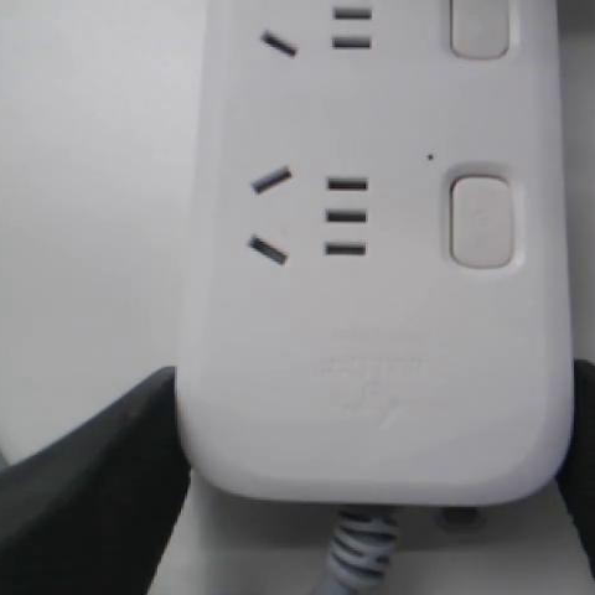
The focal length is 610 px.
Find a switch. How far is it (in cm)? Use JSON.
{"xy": [484, 222], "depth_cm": 11.0}
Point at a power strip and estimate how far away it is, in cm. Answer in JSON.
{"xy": [376, 353], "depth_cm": 10.4}
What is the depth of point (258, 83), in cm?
11.7
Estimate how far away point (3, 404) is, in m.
0.136
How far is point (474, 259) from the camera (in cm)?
10.8
